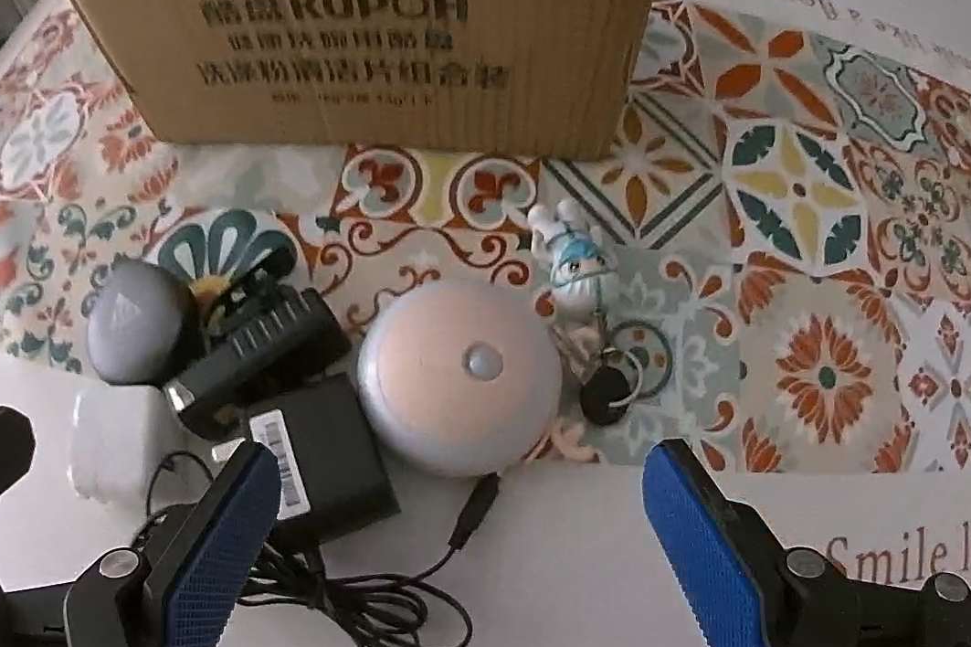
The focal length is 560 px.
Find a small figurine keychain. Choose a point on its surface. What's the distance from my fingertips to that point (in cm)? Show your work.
Where the fingertips would meet: at (466, 455), depth ≈ 12.9 cm
Small figurine keychain: at (582, 279), depth ≈ 20.1 cm
Forward = object depth - fingertip depth = 20.1 - 12.9 = 7.2 cm
Right of the fingertips ≈ 4.3 cm
Down from the fingertips ≈ -4.4 cm
Distance = sqrt(forward^2 + right^2 + down^2) = sqrt(7.2^2 + 4.3^2 + (-4.4)^2) = 9.5 cm
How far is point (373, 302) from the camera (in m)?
0.228
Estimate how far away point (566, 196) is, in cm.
24.6
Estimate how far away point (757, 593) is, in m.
0.064
